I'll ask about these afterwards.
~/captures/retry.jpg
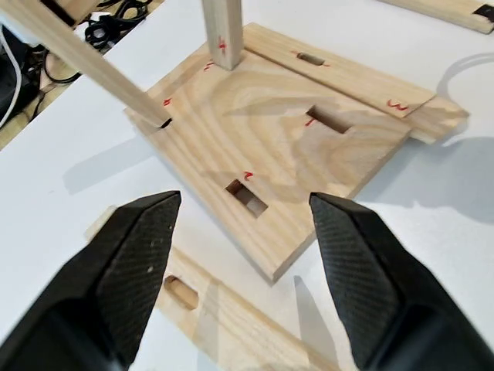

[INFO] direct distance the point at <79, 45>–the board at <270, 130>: 14 centimeters.
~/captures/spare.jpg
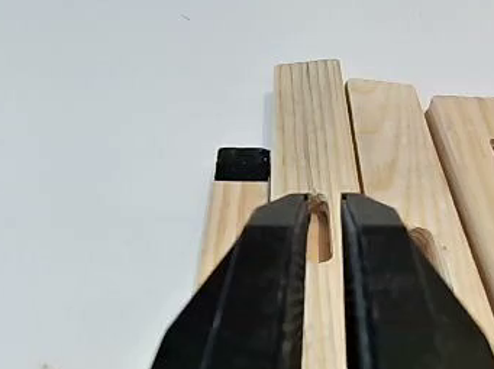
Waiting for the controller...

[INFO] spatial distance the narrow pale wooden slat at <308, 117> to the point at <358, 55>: 10 centimeters.
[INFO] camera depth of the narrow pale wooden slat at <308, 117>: 19 centimeters.
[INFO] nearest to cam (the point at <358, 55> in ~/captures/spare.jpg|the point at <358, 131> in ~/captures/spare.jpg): The point at <358, 131> in ~/captures/spare.jpg.
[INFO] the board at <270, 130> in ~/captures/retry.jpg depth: 19 centimeters.
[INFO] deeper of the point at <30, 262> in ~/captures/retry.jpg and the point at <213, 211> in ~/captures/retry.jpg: The point at <30, 262> in ~/captures/retry.jpg.
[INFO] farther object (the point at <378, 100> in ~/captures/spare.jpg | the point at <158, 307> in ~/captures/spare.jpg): The point at <378, 100> in ~/captures/spare.jpg.
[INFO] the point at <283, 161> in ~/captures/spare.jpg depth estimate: 17 centimeters.
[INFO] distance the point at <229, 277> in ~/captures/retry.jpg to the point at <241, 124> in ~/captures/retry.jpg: 12 centimeters.
